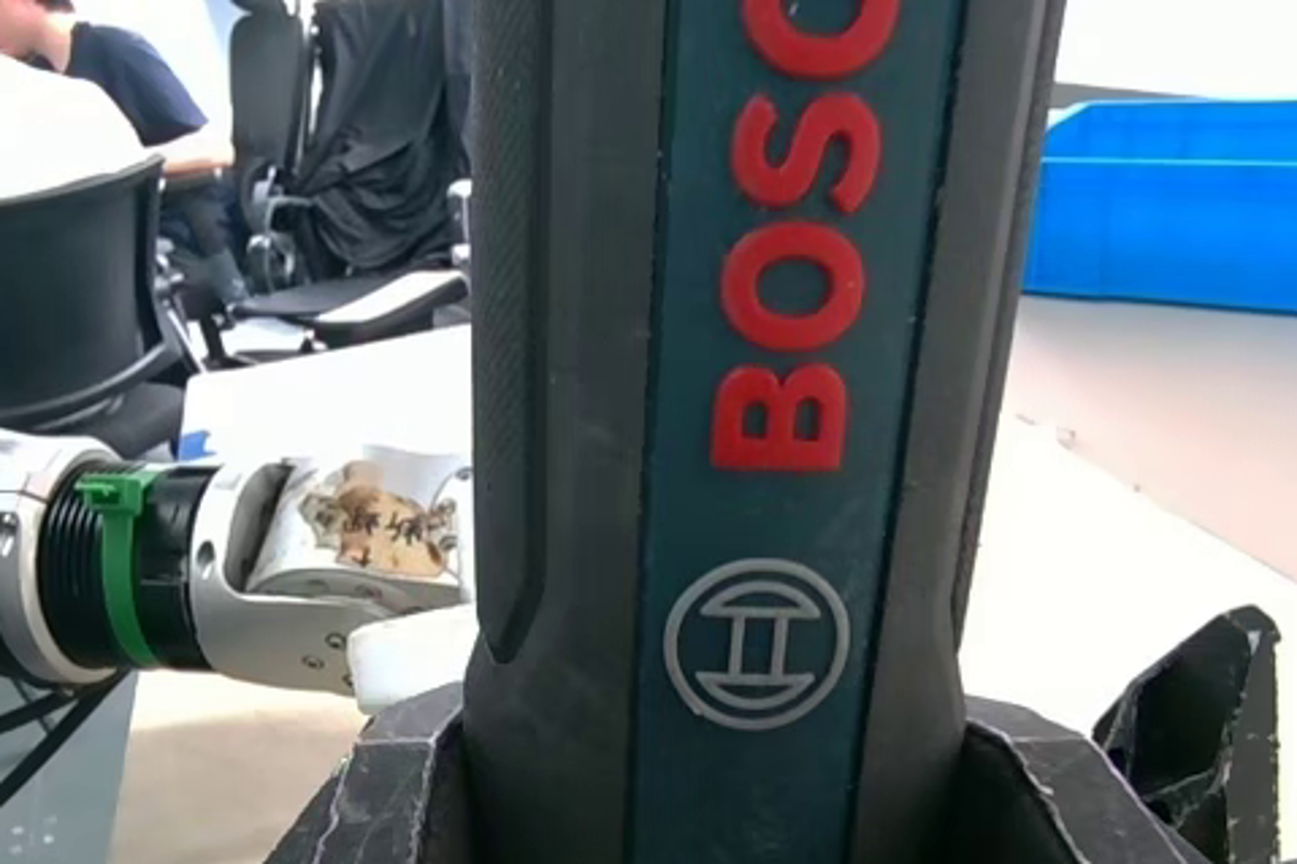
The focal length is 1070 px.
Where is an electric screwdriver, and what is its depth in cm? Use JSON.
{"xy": [751, 161], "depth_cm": 5.7}
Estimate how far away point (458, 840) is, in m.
0.074
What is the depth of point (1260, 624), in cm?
13.1
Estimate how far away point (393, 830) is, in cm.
6.5
